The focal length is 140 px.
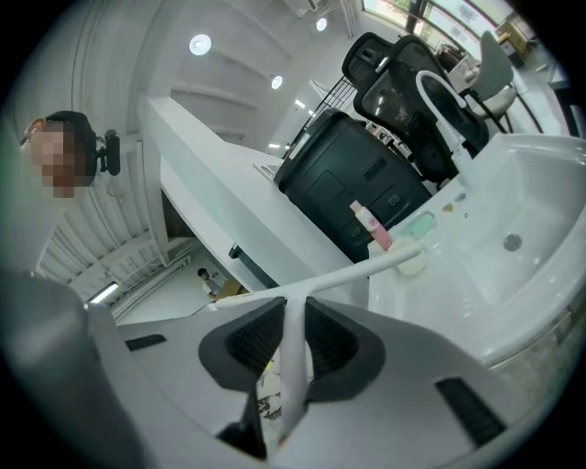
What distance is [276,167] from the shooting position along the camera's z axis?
232.9 cm

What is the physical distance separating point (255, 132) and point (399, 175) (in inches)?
227.81

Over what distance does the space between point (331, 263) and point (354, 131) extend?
0.57m

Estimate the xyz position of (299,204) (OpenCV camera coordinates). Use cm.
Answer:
(3.6, -14.2, 69.2)

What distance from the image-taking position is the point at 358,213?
410 millimetres

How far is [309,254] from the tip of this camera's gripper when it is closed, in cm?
40.1

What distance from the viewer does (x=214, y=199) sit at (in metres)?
0.51

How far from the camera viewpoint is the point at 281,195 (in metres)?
0.63

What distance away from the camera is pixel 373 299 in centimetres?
31.7

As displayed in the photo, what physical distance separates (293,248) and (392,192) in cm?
47.8

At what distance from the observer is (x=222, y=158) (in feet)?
1.77

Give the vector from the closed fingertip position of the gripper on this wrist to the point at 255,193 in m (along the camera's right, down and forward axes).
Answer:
(-0.142, -0.206, 0.417)

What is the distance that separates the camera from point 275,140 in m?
5.06

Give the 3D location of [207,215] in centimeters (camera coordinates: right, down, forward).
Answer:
(-85.7, -16.9, 125.1)

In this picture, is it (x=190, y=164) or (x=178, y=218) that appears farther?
(x=178, y=218)

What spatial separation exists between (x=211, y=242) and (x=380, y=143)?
1469 millimetres

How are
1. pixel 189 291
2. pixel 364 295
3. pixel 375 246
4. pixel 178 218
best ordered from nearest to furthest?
pixel 375 246, pixel 364 295, pixel 178 218, pixel 189 291

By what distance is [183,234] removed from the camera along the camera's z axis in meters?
2.40

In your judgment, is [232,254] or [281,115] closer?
[232,254]

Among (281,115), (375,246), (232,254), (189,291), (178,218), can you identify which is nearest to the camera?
(375,246)

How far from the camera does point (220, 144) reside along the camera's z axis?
0.60m

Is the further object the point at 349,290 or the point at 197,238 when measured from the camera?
the point at 197,238

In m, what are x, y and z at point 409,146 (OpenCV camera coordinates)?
(0.624, -0.461, 0.530)

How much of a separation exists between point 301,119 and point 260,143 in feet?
6.25

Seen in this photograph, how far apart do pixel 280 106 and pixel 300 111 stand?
0.79m

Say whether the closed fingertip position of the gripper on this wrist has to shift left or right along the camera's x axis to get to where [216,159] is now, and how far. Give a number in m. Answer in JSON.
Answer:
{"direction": "left", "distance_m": 0.320}

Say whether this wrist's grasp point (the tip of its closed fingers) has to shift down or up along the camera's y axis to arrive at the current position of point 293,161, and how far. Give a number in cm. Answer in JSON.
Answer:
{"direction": "up", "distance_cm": 36.0}
